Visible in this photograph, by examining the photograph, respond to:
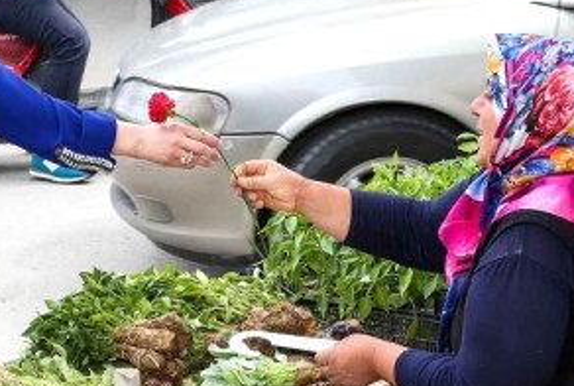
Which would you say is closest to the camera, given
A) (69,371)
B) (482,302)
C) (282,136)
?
(482,302)

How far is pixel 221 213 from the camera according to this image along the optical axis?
6.45 m

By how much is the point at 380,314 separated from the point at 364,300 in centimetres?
10

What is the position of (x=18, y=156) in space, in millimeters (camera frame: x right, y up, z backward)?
(-1514, 205, -9883)

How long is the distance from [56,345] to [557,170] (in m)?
1.60

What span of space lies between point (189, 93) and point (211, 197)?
393 millimetres

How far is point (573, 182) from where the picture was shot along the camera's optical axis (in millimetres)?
3246

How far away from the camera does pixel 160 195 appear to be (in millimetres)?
6539

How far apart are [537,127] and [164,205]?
135 inches

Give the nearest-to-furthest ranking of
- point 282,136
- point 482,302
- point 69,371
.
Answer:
point 482,302 → point 69,371 → point 282,136

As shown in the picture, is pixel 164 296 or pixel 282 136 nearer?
pixel 164 296

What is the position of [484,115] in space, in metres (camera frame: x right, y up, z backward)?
(0.38, 0.15, -3.44)

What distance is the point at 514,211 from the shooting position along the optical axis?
10.6 ft

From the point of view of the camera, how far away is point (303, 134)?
21.1 ft

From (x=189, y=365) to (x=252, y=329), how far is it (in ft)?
0.71

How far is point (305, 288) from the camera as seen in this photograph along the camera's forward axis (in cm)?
489

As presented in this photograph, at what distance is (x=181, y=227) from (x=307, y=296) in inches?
69.3

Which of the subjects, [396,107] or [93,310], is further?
[396,107]

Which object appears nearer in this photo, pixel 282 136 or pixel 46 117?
pixel 46 117

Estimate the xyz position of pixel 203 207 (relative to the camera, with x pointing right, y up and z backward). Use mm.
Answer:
(-307, -54, -6463)

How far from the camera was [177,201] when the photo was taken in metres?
6.50

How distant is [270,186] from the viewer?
13.0 feet

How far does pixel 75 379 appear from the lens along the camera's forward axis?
159 inches
